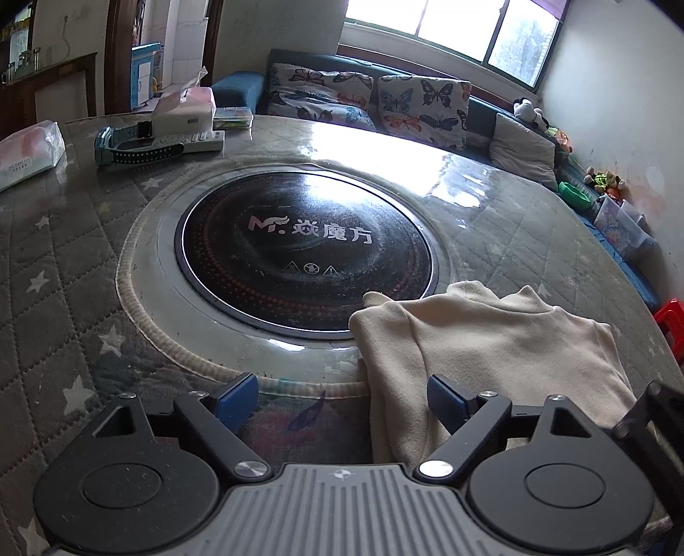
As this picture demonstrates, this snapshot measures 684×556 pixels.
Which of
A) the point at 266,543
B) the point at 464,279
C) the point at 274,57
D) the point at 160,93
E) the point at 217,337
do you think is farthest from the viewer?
the point at 160,93

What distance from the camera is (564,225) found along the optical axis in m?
0.482

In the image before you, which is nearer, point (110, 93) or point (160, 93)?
point (110, 93)

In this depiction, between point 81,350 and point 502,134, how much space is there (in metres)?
2.445

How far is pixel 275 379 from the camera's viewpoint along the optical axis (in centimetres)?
17.3

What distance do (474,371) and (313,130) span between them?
0.457 metres

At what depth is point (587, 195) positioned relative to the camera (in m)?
1.718

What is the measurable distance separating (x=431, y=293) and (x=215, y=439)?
21.7 cm

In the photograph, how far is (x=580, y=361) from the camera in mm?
210

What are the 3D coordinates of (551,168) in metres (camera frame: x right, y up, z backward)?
(1.574, 1.009, -1.875)

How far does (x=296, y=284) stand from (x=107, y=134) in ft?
1.083

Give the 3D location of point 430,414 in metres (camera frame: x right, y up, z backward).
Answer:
(0.044, -0.057, -0.148)

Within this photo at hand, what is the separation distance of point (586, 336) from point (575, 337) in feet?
0.062

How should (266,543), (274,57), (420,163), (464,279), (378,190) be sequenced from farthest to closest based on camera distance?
(274,57) > (420,163) > (378,190) > (464,279) > (266,543)

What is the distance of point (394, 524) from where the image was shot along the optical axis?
45 mm

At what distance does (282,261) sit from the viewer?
0.244 m

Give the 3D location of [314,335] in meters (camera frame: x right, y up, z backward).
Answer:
(-0.019, -0.022, -0.203)

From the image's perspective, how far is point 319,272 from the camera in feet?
0.803

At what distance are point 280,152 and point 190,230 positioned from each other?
20.0cm

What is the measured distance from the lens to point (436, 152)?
53.2cm

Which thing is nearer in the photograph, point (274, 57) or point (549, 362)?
point (549, 362)

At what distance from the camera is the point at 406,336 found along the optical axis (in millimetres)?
186

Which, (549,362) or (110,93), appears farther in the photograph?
(110,93)
